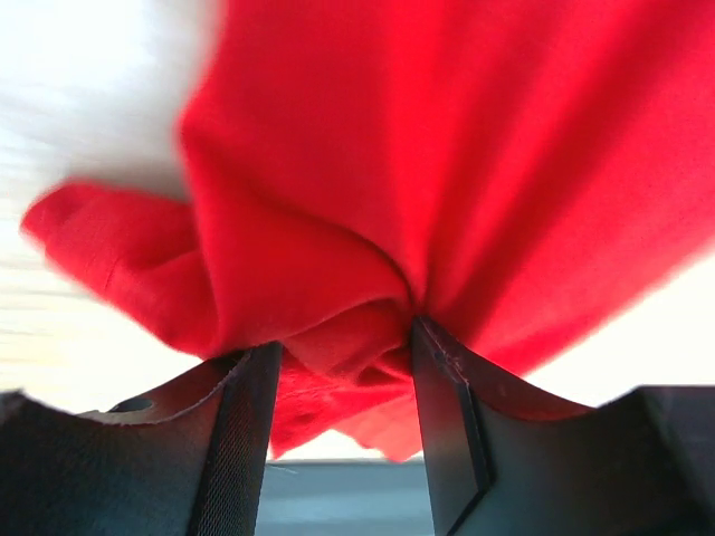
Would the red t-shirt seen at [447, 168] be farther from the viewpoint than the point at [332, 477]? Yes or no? No
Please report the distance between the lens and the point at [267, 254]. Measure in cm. Maybe 11.5 centimetres.
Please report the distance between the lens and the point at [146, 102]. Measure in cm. It's 10.4 centimetres away.
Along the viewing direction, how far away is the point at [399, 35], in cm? Looks like 9.5 centimetres.
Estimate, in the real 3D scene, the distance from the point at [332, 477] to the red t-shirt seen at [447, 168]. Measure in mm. The distance is about 186 millimetres.
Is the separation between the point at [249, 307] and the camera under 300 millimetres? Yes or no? Yes
